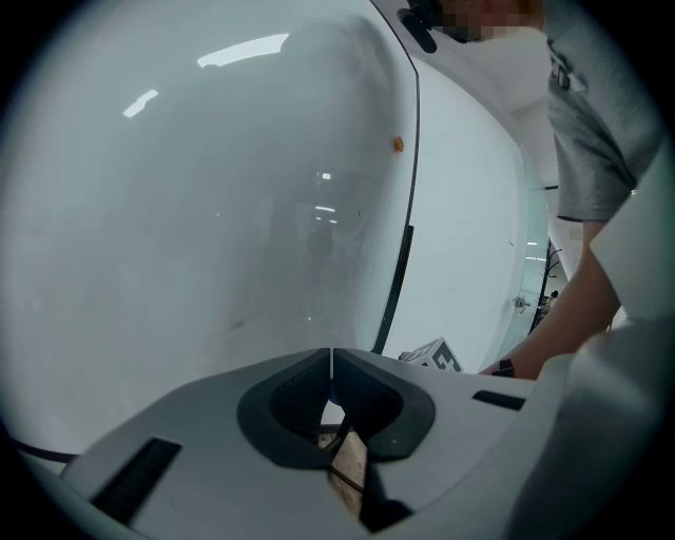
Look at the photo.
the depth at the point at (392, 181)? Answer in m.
roughly 0.254 metres
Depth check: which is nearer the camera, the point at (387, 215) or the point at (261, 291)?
the point at (261, 291)
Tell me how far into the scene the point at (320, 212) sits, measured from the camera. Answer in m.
roughly 0.153 metres
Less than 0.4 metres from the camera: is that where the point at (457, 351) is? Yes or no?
no
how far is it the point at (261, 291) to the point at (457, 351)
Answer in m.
roughly 1.134 metres
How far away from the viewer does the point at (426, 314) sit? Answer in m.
roughly 0.693 metres
